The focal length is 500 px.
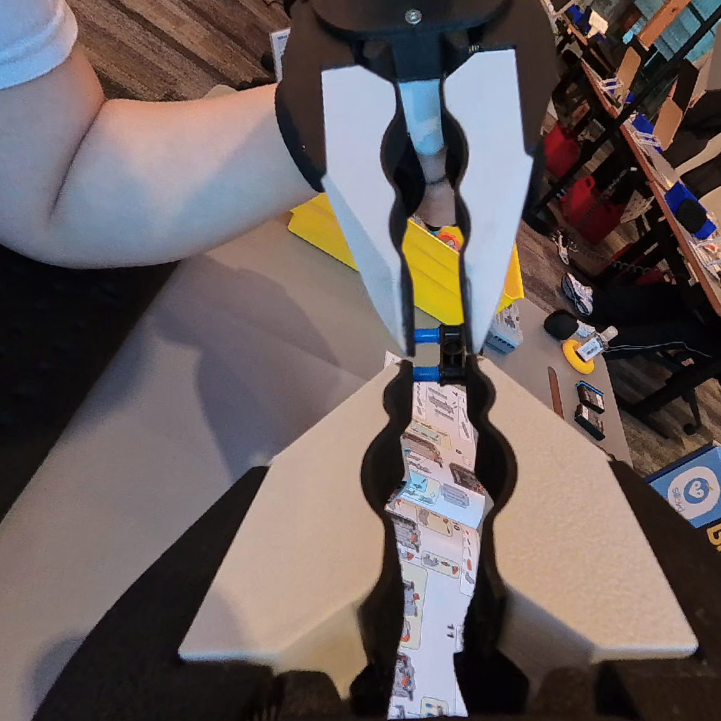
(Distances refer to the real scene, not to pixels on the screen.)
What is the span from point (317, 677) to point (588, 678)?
33 mm

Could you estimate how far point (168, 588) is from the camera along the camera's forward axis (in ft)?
0.245

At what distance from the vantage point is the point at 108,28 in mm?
1995

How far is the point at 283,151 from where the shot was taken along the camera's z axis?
0.326m

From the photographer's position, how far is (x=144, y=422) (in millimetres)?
386

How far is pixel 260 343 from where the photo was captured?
487 millimetres

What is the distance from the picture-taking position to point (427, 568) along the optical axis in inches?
16.26

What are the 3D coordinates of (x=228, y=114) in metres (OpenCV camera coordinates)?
(-0.072, -0.142, 0.335)

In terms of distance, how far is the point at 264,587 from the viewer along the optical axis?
72 mm

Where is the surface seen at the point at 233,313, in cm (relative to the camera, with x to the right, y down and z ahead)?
(-10.7, -3.7, 49.4)

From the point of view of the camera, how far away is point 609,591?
6.3 centimetres

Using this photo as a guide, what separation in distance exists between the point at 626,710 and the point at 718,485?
380 millimetres

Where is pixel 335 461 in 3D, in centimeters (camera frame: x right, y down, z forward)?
(-0.4, 2.0, 9.7)

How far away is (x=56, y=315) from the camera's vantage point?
383 mm
